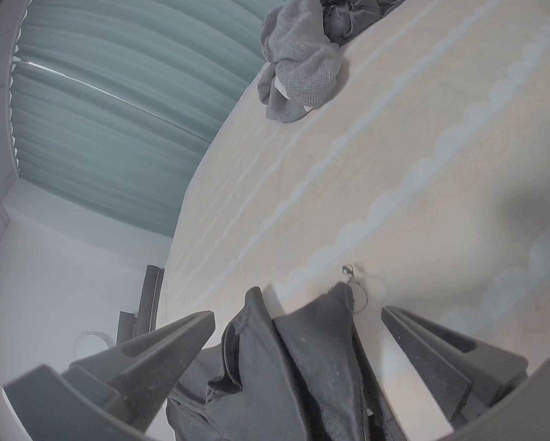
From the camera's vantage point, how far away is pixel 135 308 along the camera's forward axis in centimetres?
173.4

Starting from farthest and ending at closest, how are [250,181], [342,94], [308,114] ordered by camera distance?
[250,181], [308,114], [342,94]

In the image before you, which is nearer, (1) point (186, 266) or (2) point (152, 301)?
(1) point (186, 266)

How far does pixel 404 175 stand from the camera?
9.6 centimetres

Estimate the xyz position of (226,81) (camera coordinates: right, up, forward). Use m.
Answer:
(-0.370, 0.988, 1.116)

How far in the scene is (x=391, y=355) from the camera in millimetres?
70

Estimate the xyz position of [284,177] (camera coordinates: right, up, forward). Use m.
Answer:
(0.011, 0.051, 0.214)

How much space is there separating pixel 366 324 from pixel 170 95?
1.682 meters

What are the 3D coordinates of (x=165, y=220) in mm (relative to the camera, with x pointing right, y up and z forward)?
(-1435, -1, 2222)

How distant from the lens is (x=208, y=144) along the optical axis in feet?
4.915

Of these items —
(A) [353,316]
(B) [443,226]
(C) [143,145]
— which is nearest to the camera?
(B) [443,226]

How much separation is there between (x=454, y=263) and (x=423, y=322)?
3.3cm

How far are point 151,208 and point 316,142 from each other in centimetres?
245.0

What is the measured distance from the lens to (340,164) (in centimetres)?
14.6

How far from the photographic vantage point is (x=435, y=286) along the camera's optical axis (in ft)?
0.216

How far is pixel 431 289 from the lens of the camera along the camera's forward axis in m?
0.067

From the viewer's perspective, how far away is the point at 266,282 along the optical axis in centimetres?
17.6

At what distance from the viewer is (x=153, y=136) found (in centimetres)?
137.4

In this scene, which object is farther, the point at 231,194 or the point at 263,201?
the point at 231,194

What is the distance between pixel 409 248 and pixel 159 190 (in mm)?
2251

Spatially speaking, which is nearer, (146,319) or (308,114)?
(308,114)

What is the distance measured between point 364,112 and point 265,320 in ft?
0.663

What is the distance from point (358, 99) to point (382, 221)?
13.1 centimetres
